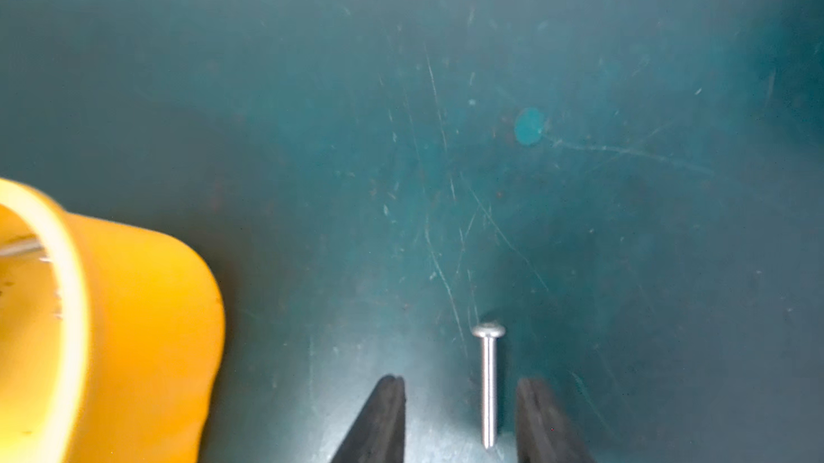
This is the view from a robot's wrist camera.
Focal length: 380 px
Relative to my fingertips, how far to the side is the lone screw at (489, 382) in millimeters? No need to be exact. Digits only. Count right as positive. Answer: +16
Is the lone screw at (489, 382) still farther away than 51 millimetres along the line the tool tip is pointing? Write 1 for yes and 0 for no. Answer: 0
